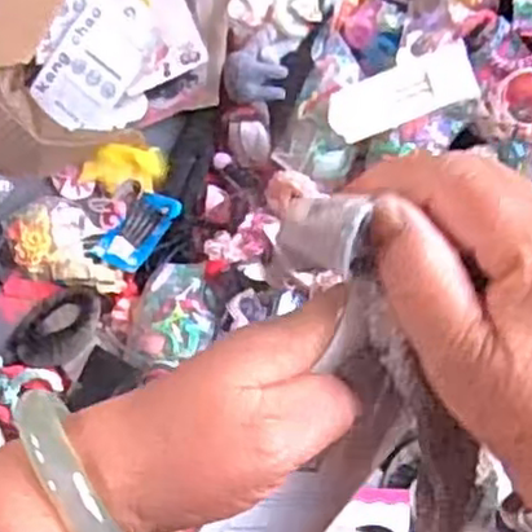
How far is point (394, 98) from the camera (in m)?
0.780
